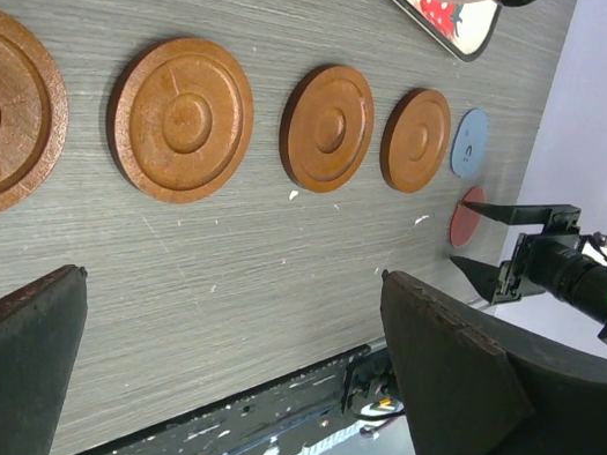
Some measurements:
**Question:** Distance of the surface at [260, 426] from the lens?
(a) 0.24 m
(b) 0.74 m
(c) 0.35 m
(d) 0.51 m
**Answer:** d

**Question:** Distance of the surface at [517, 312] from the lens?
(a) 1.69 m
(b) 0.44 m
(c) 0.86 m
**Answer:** c

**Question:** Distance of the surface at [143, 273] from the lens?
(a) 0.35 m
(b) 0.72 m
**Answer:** a

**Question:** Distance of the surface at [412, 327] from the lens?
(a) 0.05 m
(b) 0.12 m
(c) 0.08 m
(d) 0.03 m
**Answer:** b

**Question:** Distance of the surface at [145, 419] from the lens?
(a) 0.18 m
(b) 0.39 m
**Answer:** b

